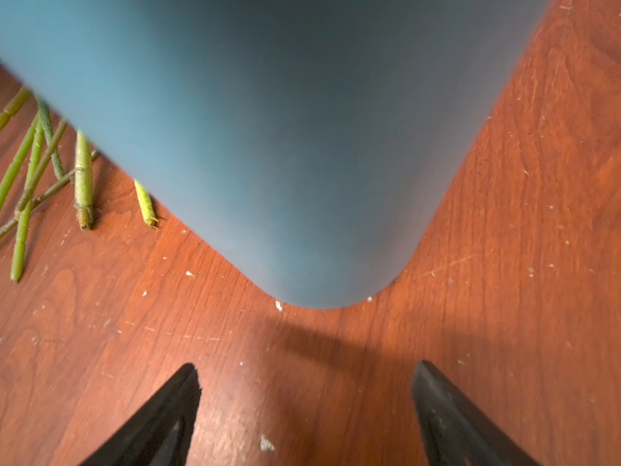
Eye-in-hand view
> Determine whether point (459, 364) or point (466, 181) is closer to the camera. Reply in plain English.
Point (459, 364) is closest.
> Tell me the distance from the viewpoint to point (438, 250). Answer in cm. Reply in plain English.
13.4 centimetres.
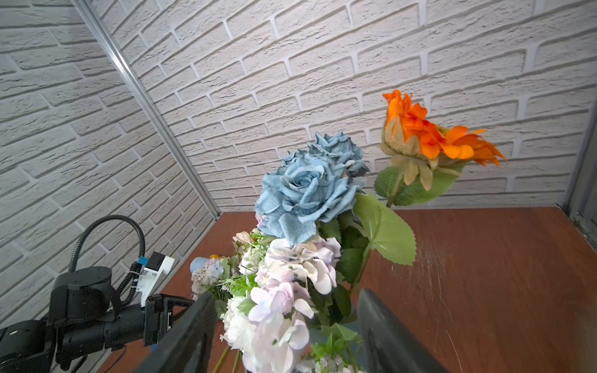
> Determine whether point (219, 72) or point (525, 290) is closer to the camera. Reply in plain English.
Point (525, 290) is closest.
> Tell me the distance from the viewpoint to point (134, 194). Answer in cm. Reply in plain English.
78.8 centimetres.
